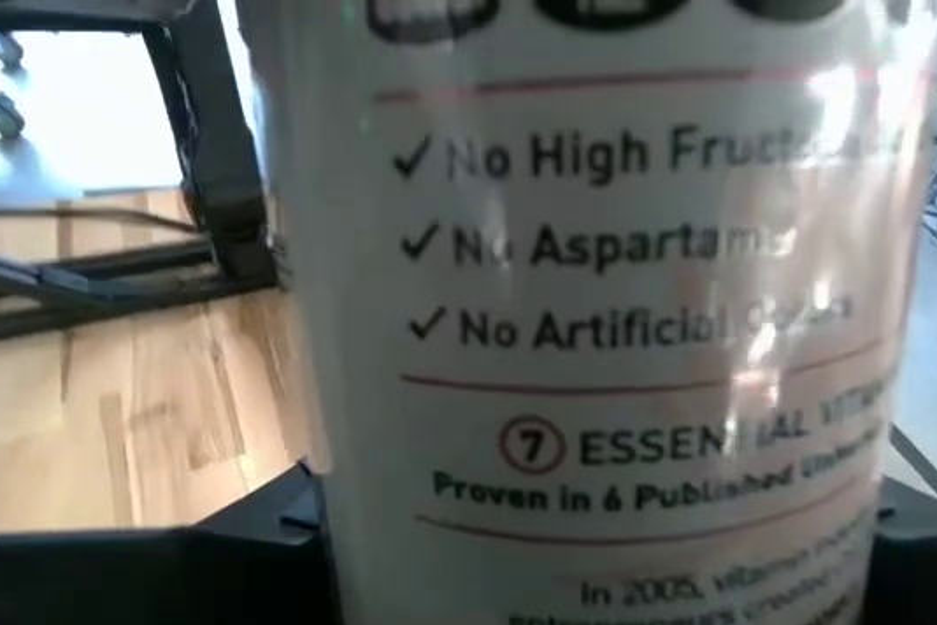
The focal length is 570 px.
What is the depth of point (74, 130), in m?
1.88
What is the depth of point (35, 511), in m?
0.43
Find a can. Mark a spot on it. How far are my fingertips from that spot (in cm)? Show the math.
Where the fingertips would meet: at (559, 412), depth: about 10.9 cm
Can: at (602, 183), depth: about 4.2 cm
Forward = object depth - fingertip depth = 4.2 - 10.9 = -6.7 cm
Right of the fingertips: about -0.3 cm
Down from the fingertips: about -2.8 cm
Total distance = sqrt(forward^2 + right^2 + down^2) = sqrt((-6.7)^2 + (-0.3)^2 + (-2.8)^2) = 7.3 cm
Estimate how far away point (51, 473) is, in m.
0.45
